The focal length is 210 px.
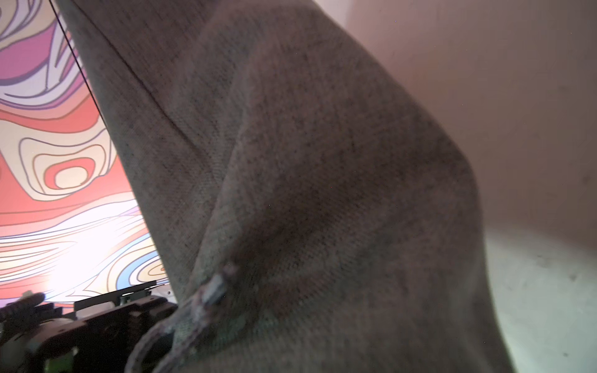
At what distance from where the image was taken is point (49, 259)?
0.628 meters

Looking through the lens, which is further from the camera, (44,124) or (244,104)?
(44,124)

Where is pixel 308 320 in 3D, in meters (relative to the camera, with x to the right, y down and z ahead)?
(0.006, 0.039, 0.065)

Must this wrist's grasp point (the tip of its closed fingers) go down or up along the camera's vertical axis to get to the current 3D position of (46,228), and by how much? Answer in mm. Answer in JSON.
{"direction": "down", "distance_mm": 62}

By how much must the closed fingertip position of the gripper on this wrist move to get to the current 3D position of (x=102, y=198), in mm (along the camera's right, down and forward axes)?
(-540, -18, 510)

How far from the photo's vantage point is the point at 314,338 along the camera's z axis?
0.062 m

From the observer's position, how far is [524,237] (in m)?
0.092

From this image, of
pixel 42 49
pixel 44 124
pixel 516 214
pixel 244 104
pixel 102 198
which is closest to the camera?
pixel 244 104

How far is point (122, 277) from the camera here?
27.85 inches

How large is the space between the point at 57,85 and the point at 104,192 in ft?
0.875

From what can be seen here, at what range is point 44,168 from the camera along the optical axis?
54.6 centimetres

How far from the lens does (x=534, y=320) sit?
3.75 inches

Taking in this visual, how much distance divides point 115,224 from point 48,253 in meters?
0.204

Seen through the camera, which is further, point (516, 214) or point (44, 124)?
point (44, 124)

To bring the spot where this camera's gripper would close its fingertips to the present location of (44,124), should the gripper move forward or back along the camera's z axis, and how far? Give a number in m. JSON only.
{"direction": "forward", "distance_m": 0.421}

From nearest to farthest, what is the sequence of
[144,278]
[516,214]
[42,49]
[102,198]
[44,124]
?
[516,214]
[42,49]
[44,124]
[102,198]
[144,278]

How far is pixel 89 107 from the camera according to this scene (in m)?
0.524

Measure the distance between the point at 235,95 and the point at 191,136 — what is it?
0.070 ft

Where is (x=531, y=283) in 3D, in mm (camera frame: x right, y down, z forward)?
(109, 40, 94)

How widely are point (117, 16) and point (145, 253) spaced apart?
0.794 m

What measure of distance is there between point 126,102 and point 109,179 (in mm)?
686

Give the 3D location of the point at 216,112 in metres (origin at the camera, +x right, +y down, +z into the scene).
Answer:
(-0.023, -0.023, 0.068)

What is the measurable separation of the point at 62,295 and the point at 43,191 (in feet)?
1.140

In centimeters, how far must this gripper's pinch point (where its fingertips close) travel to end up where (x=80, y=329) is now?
11.9

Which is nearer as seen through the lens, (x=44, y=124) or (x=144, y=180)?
(x=144, y=180)

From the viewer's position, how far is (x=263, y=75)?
0.061 metres

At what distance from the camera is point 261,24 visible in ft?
0.206
